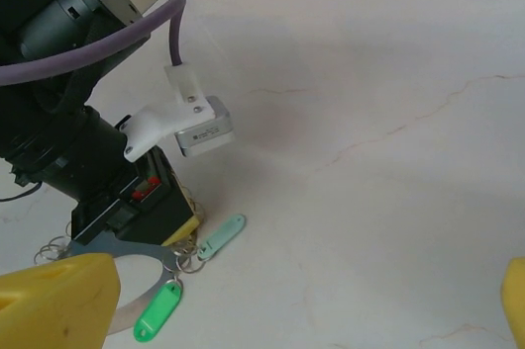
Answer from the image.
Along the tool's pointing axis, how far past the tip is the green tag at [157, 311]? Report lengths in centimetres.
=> Still 14.2 centimetres.
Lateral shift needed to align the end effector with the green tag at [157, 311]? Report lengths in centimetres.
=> Around 12.0 centimetres to the left.
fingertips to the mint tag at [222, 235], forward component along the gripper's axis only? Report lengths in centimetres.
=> Something like 19.2 centimetres.
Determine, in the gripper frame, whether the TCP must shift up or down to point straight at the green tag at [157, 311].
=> Move the gripper down.
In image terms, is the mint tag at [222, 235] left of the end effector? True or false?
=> True
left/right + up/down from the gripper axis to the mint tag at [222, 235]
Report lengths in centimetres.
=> You'd move 7.4 centimetres to the left and 15.6 centimetres down.
